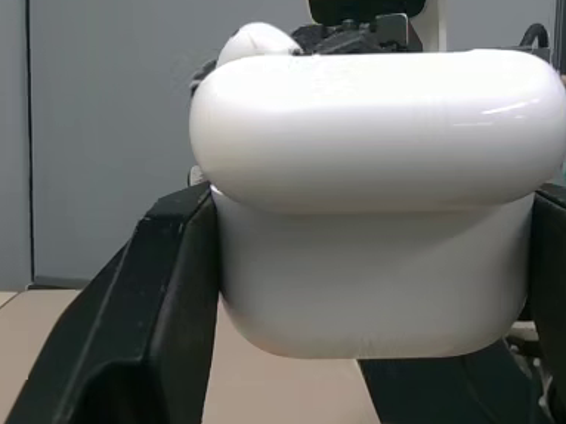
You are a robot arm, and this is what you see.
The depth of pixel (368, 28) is 17.9 centimeters.
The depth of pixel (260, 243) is 9.1 centimeters.
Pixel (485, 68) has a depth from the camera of 7.6 centimeters.
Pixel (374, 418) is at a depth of 42.5 centimeters.
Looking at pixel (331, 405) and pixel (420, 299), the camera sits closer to pixel (420, 299).
